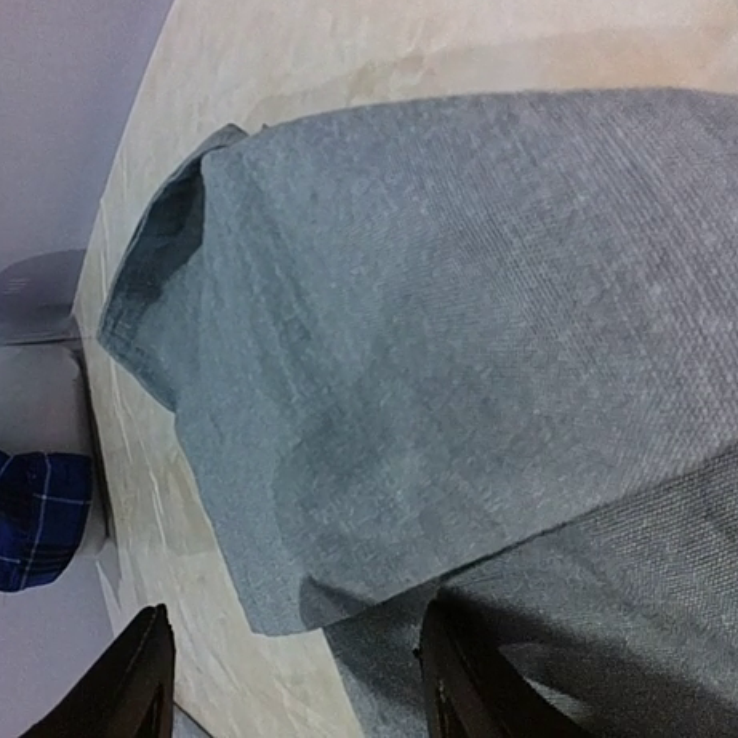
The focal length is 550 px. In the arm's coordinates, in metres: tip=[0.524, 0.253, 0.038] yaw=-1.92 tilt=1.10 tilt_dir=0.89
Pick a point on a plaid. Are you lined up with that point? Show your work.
Plaid: at (20, 505)
Going straight down, the gripper lands at: (348, 616)
Error right in the picture ≈ -0.392 m
Error up in the picture ≈ -0.118 m, after correcting for the viewing angle (in raw pixels, the point is above the landing spot)
Picture right, in the arm's axes = (cos(yaw), sin(yaw)) = (cos(-1.92), sin(-1.92)) = (-0.342, -0.940)
Picture up, in the arm's axes = (-sin(yaw), cos(yaw)) = (0.940, -0.342)
Move = error right * picture right + error up * picture up = -0.392 * (-0.342, -0.940) + (-0.118) * (0.940, -0.342) = (0.023, 0.409) m
Target = tip + move = (0.524, 0.253) + (0.023, 0.409) = (0.547, 0.662) m
Distance to move = sqrt(0.023^2 + 0.409^2) = 0.410 m
Lined up (within 0.02 m)? 0.410 >= 0.02, so no
